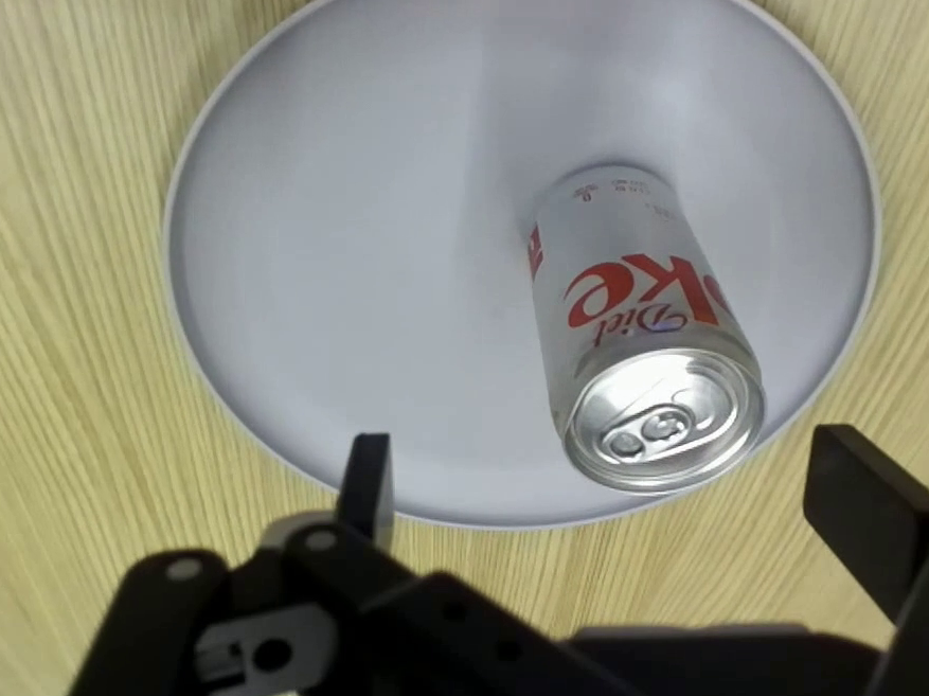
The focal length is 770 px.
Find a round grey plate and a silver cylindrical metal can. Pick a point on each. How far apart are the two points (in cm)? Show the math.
Round grey plate: pixel (342, 265), depth ≈ 30.1 cm
Silver cylindrical metal can: pixel (644, 319), depth ≈ 19.8 cm
Difference across the image ≈ 9.7 cm
Depth difference = 30.1 - 19.8 = 10.3 cm
Distance = √(difference across the image² + depth difference²) = √(9.7² + 10.3²) = 14.1 cm
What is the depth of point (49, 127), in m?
0.27
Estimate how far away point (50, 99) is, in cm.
26.3
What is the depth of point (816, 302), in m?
0.30
